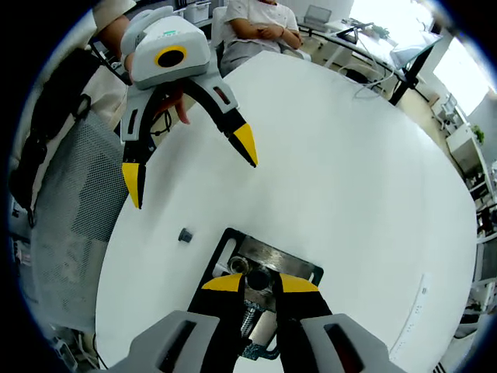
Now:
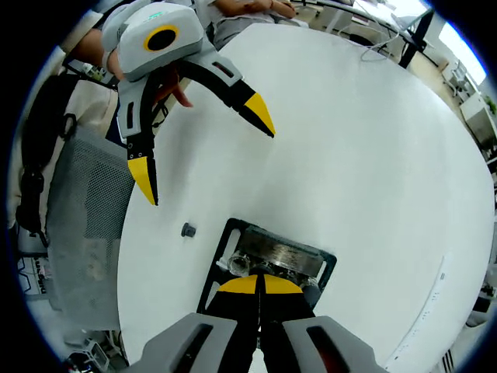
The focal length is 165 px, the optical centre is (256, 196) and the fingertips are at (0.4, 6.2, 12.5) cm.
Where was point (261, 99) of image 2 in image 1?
[250, 129]
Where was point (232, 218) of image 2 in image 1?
[230, 228]
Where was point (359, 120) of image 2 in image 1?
[345, 151]
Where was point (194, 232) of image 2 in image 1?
[191, 238]
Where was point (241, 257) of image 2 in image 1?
[241, 260]
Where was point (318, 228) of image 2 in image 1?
[305, 242]
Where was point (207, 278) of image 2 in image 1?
[201, 280]
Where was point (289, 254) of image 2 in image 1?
[284, 260]
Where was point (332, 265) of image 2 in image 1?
[319, 276]
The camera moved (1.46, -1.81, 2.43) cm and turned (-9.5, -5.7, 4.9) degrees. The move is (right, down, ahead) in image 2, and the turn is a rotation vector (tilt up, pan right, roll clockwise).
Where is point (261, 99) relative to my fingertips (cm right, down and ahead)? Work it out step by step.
In image 1: (250, 129)
Lens distortion: too large to triangulate
Depth by eye ≈ 14.6 cm
Right of the camera ≈ 0.5 cm
Down from the camera ≈ -9.9 cm
From the fingertips = (right, down, depth) − fingertips = (0.5, -9.9, 14.6) − (0.4, 6.2, 12.5) = (0.1, -16.1, 2.1) cm
Would the fingertips close on that exact spot? no
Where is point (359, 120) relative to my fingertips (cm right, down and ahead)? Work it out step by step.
In image 1: (345, 151)
Lens distortion: too large to triangulate
Depth by eye ≈ 19.2 cm
Right of the camera ≈ 15.5 cm
Down from the camera ≈ -11.4 cm
From the fingertips = (right, down, depth) − fingertips = (15.5, -11.4, 19.2) − (0.4, 6.2, 12.5) = (15.1, -17.6, 6.7) cm
Would the fingertips close on that exact spot? no
